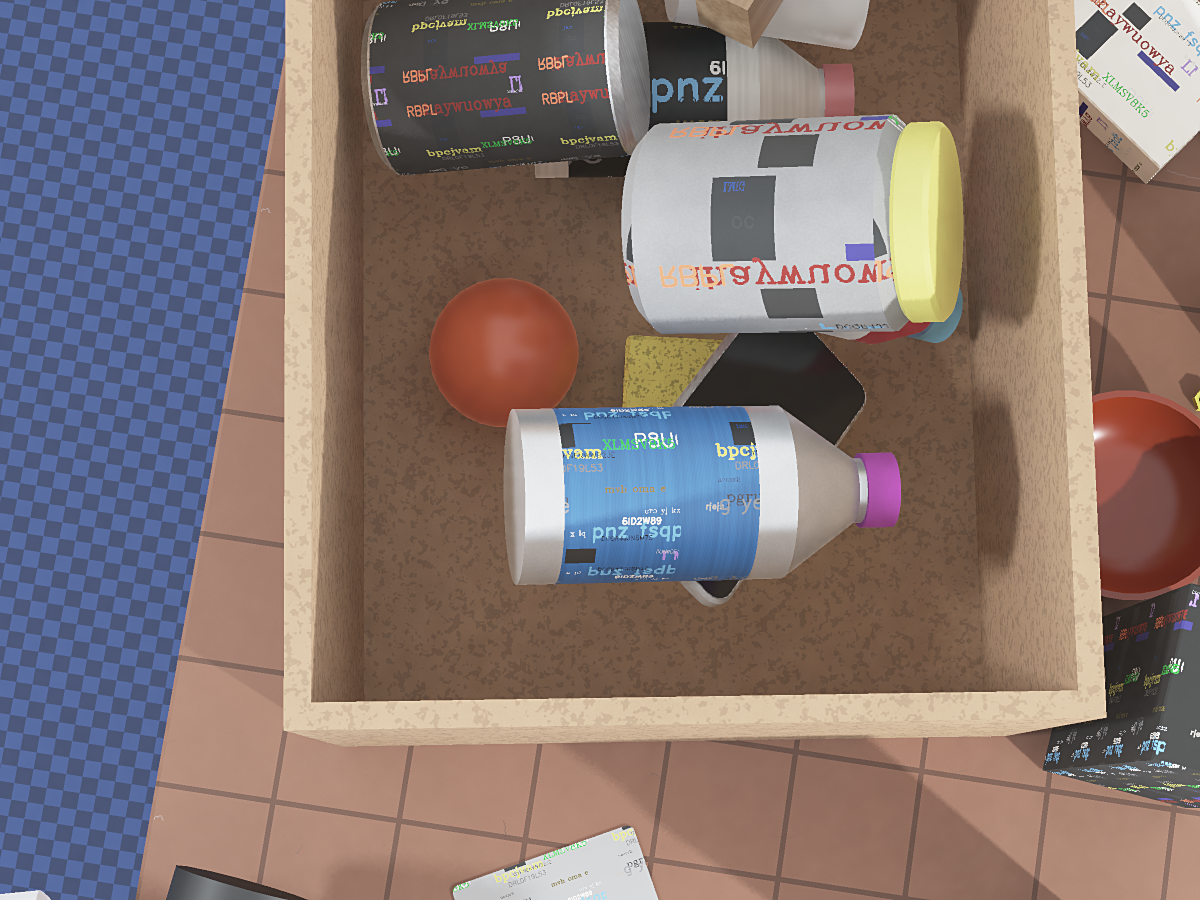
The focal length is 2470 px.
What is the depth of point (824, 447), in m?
0.973
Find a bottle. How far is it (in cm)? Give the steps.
Pixel: (680, 493)
Edge pixels: (504, 497), (900, 489)
Size in the image = sqrt((900 - 504)**2 + (497 - 489)**2) = 396 px
Physical size ~ 15.7 cm
Distance = focal length * physical size / size in the image = 2470 * 15.7 / 396 = 97.9 cm
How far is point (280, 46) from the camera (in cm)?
209.2
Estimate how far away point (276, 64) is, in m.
2.090
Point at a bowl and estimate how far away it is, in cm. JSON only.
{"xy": [1146, 494], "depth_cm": 113.2}
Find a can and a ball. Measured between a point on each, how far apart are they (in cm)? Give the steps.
Can: at (504, 82), depth ~ 101.6 cm
Ball: at (503, 350), depth ~ 107.4 cm
Offset in the image plane ~ 10.8 cm
Depth offset = 107.4 - 101.6 = 5.8 cm
Total distance = sqrt(offset in the image plane**2 + depth offset**2) = sqrt(10.8**2 + 5.8**2) = 12.3 cm
